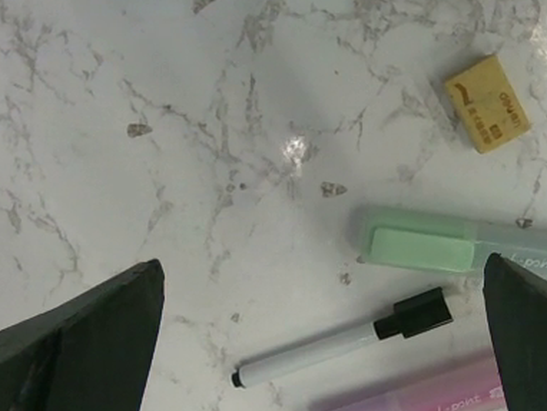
> The yellow cube near <490, 103> and point <100, 155>: how much farther off is the second one?
Around 4.2 cm, I think.
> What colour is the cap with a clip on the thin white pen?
Black
> Depth estimate for the black cap near <421, 312>, please.
I'd say 23.6 cm.
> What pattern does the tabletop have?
Grey marble veining
> Let me know the depth of the pink marker near <414, 407>.
Looks like 24.5 cm.
> Compute the depth of point <191, 188> in camera coordinates.
Maybe 24.6 cm.
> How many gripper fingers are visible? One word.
Two
